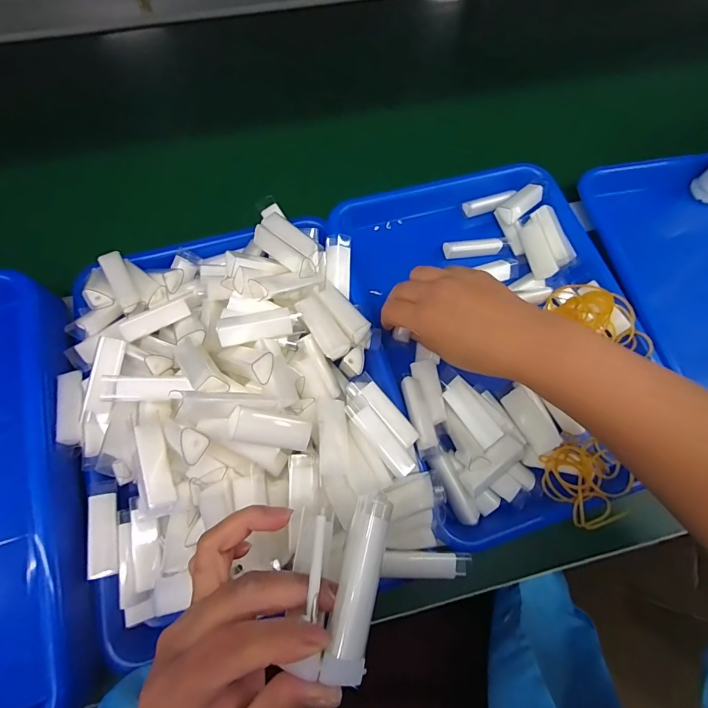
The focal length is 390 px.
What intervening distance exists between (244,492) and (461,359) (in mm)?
180

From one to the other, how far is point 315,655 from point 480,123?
0.793 meters

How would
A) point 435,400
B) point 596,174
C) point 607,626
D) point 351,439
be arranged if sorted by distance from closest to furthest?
point 351,439 < point 435,400 < point 596,174 < point 607,626

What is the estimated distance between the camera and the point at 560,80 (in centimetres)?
63.7

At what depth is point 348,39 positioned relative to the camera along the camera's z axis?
0.607 metres

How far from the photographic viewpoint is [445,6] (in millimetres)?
601

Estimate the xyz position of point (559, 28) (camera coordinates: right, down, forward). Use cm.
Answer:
(32.3, -51.0, 60.6)

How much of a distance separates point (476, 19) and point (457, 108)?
0.121 metres

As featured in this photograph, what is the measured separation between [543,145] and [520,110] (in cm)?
7.2

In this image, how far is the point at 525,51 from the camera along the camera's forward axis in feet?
2.059

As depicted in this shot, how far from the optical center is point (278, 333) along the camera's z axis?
0.304m

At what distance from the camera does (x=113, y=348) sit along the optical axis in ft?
0.948

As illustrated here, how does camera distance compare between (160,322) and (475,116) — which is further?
(475,116)

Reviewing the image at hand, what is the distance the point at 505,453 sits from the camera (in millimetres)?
304

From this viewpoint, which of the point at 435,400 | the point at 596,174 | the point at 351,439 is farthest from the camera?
the point at 596,174

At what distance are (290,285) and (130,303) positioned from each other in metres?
0.132

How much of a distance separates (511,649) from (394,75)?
0.775m

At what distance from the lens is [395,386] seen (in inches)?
12.79

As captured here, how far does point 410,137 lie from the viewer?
709 millimetres

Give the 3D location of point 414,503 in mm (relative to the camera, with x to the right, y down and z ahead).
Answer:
(43, 106, 275)

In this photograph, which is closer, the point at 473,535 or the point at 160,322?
the point at 473,535

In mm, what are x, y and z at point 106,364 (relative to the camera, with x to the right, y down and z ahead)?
(-183, 7, 286)

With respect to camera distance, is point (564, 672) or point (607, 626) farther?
point (607, 626)
